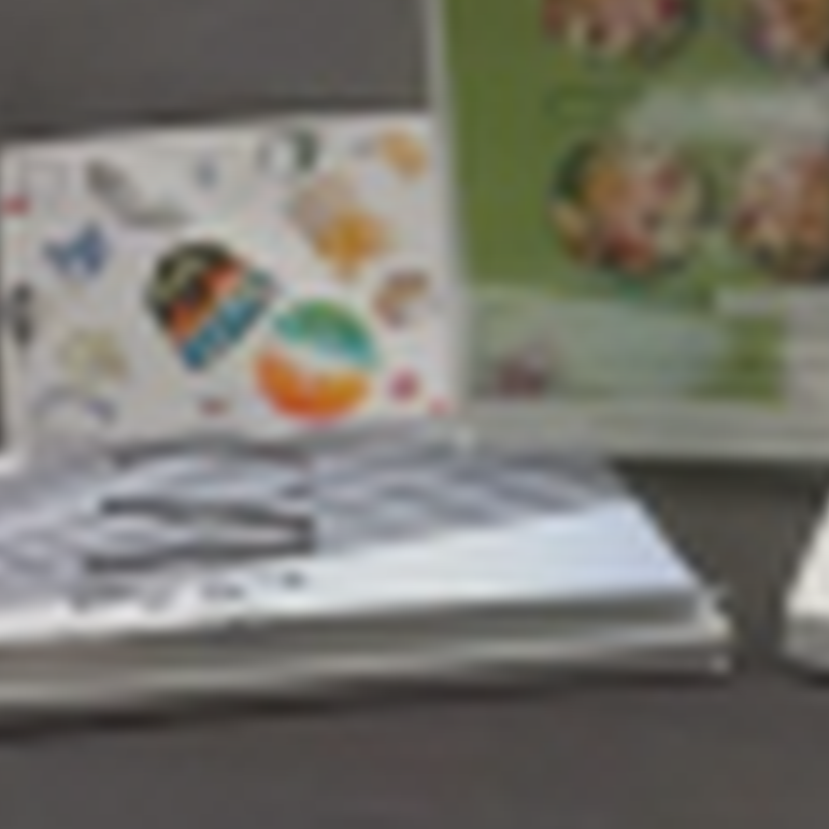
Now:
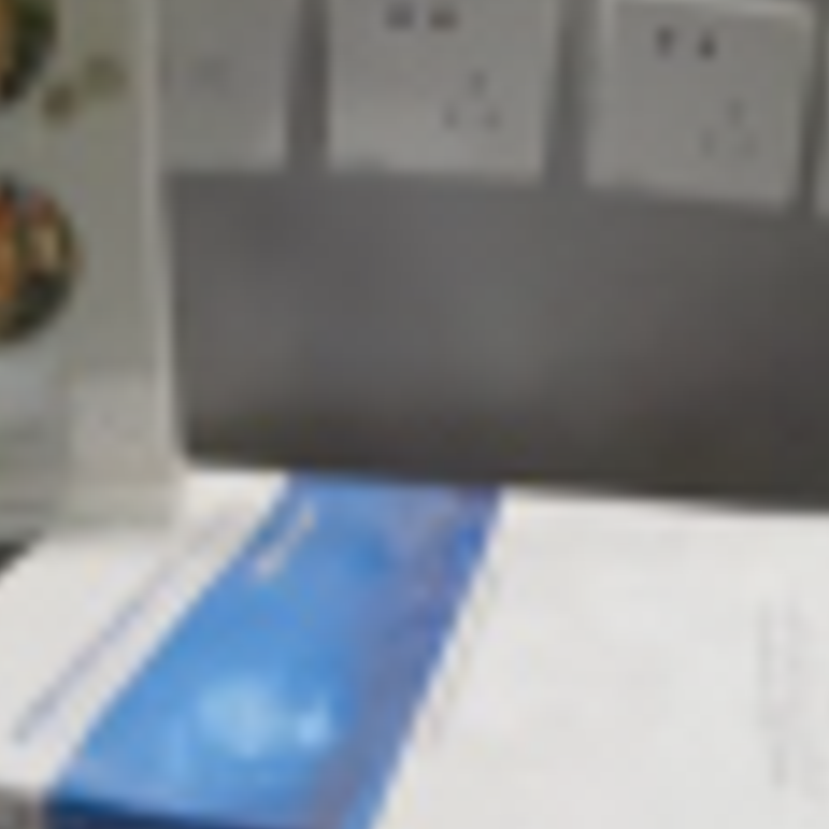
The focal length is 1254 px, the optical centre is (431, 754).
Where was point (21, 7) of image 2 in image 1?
out of view
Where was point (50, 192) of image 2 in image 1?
out of view
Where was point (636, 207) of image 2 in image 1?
out of view
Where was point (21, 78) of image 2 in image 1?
out of view
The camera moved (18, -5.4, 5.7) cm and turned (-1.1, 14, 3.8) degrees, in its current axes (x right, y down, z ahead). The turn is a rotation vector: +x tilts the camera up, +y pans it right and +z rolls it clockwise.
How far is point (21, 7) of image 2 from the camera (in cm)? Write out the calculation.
In image 1: out of view, so can't triangulate
Estimated depth ≈ 35.3 cm
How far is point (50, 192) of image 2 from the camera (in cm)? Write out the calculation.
In image 1: out of view, so can't triangulate
Estimated depth ≈ 39.1 cm
